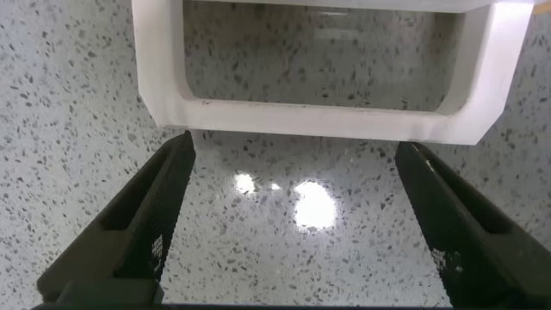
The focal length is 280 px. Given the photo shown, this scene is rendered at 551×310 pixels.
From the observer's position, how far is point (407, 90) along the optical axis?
0.147 meters

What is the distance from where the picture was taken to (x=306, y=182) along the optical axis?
162mm

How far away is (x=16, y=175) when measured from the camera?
167 millimetres

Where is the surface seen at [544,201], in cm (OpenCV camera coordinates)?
(15.7, 2.5, 16.0)

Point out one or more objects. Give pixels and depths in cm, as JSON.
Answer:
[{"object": "handle", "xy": [318, 120], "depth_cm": 11.7}]

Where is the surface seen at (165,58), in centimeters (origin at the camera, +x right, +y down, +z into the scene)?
(-4.3, -4.0, 11.2)

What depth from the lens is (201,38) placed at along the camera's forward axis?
14.4cm

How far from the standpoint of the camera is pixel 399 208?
165 millimetres

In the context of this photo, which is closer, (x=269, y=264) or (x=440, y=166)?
(x=440, y=166)

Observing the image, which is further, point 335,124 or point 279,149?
point 279,149

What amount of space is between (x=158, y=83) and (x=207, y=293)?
0.140 metres

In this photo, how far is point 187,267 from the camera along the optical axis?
18.0cm

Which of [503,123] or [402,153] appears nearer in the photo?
[402,153]

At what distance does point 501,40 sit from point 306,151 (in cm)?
9.6

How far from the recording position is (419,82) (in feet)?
0.479

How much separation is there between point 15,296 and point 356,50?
27.0 centimetres

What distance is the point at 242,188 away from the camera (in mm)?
165

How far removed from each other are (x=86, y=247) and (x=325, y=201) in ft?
0.405
